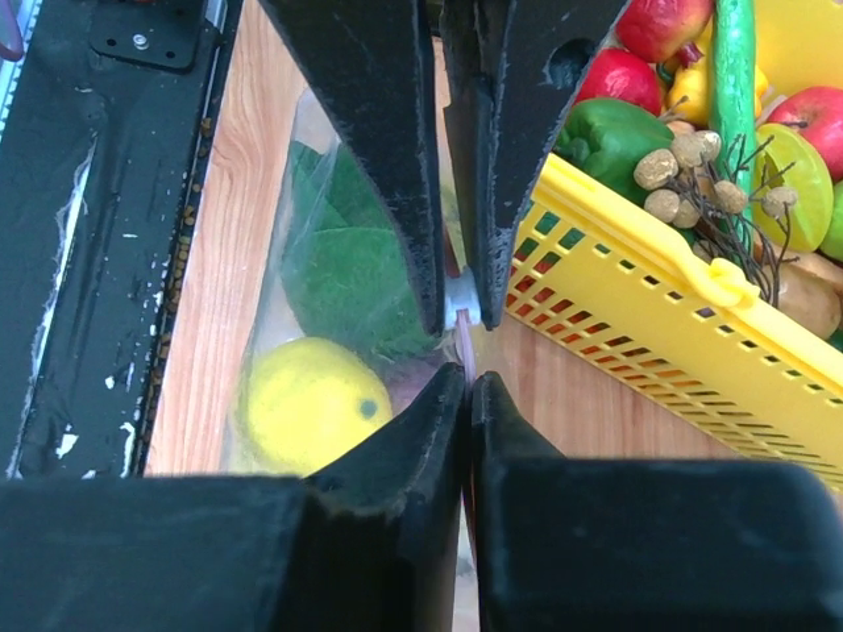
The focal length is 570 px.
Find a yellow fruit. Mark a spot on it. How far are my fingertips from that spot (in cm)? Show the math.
Where the fingertips would meet: pixel (469, 381), depth ≈ 14.9 cm
Yellow fruit: pixel (318, 407), depth ≈ 21.6 cm
Ahead = object depth - fingertip depth = 21.6 - 14.9 = 6.7 cm
Right of the fingertips ≈ -6.1 cm
Down from the fingertips ≈ 1.8 cm
Total distance = √(ahead² + right² + down²) = √(6.7² + (-6.1)² + 1.8²) = 9.2 cm
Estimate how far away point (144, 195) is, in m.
0.412
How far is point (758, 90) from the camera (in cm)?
45.3
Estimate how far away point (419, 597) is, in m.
0.065
